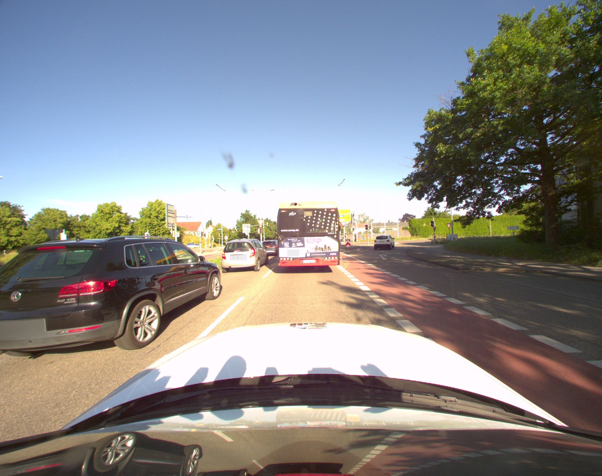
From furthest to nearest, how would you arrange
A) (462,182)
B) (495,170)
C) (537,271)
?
(462,182), (495,170), (537,271)

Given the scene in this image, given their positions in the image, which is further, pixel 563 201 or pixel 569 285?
pixel 563 201

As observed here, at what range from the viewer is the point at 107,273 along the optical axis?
2.88 m

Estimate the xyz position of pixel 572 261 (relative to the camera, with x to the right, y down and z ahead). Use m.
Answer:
(10.98, 1.02, 9.24)

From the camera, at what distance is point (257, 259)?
10.6 metres

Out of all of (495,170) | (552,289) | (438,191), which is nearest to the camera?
(552,289)

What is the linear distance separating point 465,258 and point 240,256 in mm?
12271

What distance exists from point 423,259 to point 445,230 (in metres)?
60.5

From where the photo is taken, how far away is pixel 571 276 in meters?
7.39

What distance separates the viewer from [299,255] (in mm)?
9183

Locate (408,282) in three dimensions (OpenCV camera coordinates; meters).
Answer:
(3.46, 1.49, 7.53)

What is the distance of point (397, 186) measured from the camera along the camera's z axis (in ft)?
47.6

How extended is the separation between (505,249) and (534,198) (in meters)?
6.63

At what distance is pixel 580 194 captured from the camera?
14.6m

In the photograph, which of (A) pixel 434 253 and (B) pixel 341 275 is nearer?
(B) pixel 341 275

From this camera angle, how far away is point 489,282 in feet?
24.3

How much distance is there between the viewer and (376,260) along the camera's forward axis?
47.1 feet

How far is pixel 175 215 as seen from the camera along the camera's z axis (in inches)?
1278

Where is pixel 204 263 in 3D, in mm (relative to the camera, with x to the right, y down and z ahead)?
(-2475, 663, 5543)

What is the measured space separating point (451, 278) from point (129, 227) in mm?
70802

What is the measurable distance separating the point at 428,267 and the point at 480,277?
2621mm

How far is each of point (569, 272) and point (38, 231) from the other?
271 feet

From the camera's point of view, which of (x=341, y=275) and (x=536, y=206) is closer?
(x=341, y=275)
